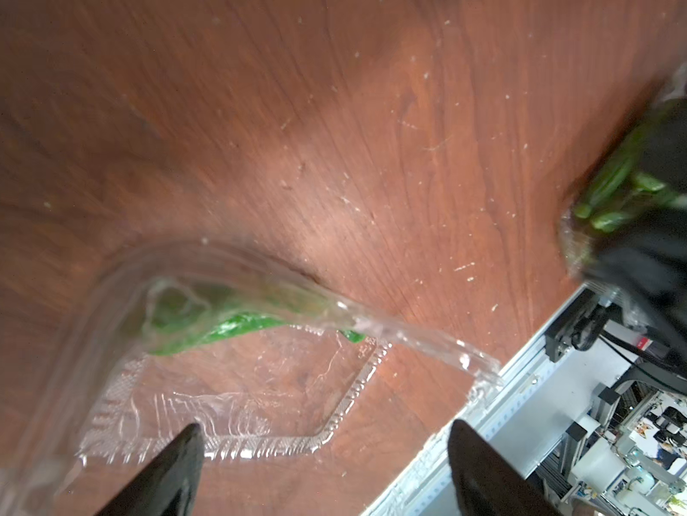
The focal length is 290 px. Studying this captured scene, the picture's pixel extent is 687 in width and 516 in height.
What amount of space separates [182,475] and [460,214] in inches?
6.47

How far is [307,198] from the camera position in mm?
115

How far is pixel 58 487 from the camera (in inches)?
4.41

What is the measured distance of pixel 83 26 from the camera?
67mm

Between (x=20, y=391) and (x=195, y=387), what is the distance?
5.6cm

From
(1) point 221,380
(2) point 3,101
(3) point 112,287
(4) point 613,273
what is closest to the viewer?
(2) point 3,101

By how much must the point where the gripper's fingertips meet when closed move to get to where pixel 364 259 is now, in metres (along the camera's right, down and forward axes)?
(0.015, -0.051, 0.050)

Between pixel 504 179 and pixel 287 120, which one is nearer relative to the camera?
pixel 287 120

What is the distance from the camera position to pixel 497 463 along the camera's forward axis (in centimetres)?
7.3

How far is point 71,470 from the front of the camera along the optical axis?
0.367ft

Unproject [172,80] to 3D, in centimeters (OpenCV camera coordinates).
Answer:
(-4.8, -4.7, 7.9)

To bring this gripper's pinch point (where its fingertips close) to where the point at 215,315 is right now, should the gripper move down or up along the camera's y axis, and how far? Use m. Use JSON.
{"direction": "up", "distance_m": 0.030}

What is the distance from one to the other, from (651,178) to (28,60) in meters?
0.298

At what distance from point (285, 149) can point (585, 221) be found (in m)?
0.235

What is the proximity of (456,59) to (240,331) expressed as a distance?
0.141 metres

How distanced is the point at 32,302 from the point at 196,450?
6.6 cm

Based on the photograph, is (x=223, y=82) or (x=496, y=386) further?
(x=496, y=386)

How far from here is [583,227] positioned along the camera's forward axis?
22.8 centimetres

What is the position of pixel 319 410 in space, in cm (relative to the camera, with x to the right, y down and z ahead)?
(-1.5, 8.9, 17.9)

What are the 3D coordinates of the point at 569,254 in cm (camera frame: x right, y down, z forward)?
(19.4, -0.3, 25.8)

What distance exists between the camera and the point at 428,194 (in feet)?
0.488

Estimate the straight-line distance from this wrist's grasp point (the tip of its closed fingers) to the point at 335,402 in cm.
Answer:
9.7

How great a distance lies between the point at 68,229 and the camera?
0.081 m

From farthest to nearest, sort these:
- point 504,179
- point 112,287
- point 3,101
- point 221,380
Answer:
point 504,179
point 221,380
point 112,287
point 3,101

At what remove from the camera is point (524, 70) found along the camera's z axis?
0.478 feet

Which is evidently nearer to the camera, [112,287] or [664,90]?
[112,287]

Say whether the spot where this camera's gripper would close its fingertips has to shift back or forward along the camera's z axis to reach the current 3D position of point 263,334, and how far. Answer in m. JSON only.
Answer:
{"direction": "forward", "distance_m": 0.038}
